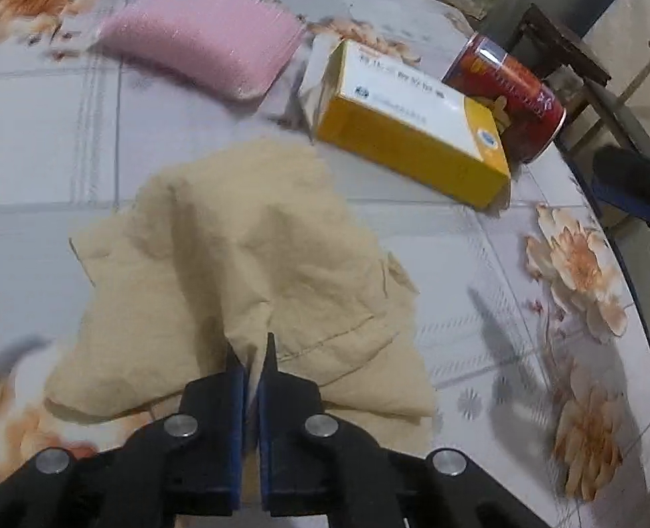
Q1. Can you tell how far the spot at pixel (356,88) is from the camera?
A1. 20.3 cm.

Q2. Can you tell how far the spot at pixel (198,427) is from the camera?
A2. 7.7 cm.

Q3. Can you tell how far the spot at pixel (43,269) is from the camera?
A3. 12.6 cm.

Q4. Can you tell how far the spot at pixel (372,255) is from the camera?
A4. 15.3 cm.

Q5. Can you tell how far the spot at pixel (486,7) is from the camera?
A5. 141.0 cm.

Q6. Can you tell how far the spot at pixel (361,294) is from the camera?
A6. 14.4 cm.

